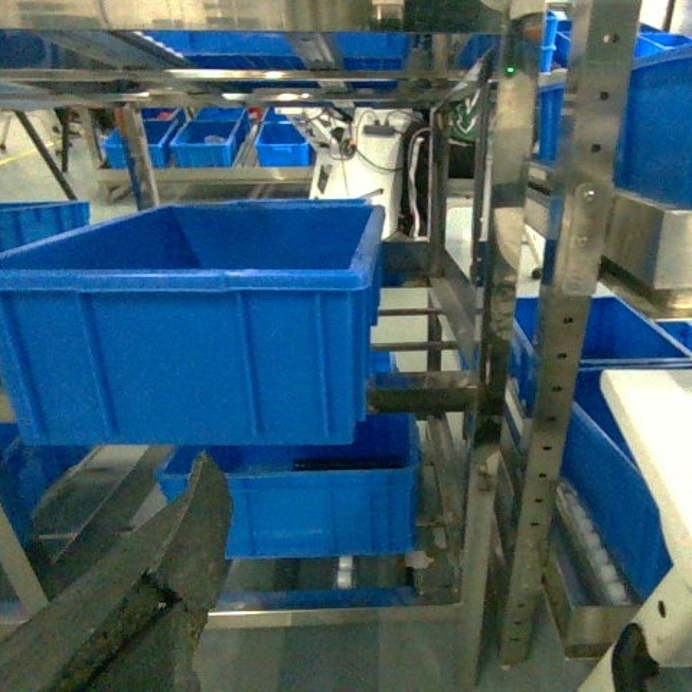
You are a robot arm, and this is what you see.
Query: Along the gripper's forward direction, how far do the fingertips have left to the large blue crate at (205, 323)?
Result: Approximately 367 millimetres.
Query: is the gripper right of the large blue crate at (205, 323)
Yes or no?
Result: yes
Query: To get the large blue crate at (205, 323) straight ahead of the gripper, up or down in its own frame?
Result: Down.
